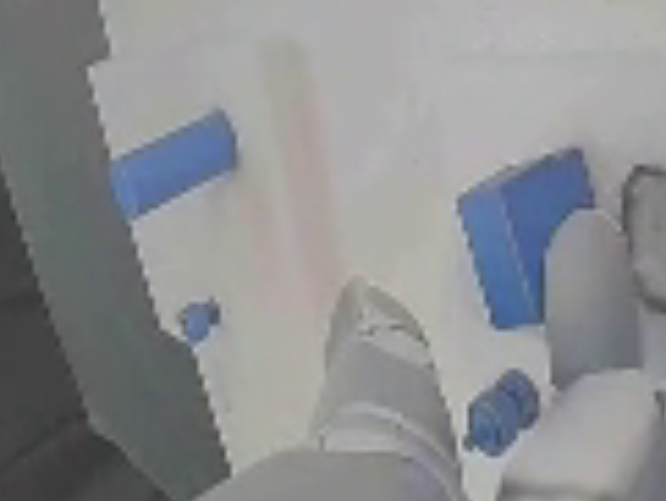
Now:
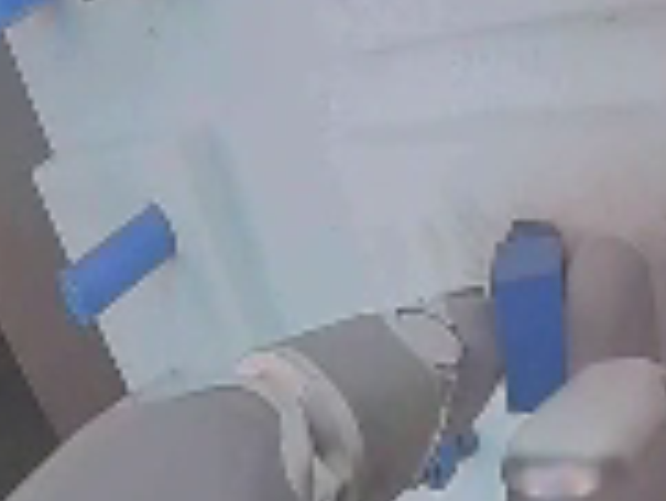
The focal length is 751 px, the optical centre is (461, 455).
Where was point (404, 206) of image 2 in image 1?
[509, 137]
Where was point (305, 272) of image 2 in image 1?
[377, 204]
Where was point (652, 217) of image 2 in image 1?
out of view
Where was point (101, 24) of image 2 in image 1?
out of view
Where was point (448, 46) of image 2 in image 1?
out of view
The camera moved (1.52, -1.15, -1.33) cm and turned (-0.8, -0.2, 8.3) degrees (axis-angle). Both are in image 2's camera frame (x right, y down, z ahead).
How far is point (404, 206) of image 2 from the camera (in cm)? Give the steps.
In image 1: (509, 137)
Lens distortion: too large to triangulate
Depth: about 16.2 cm
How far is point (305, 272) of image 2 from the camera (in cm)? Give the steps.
In image 1: (377, 204)
Lens distortion: too large to triangulate
Depth: about 21.4 cm
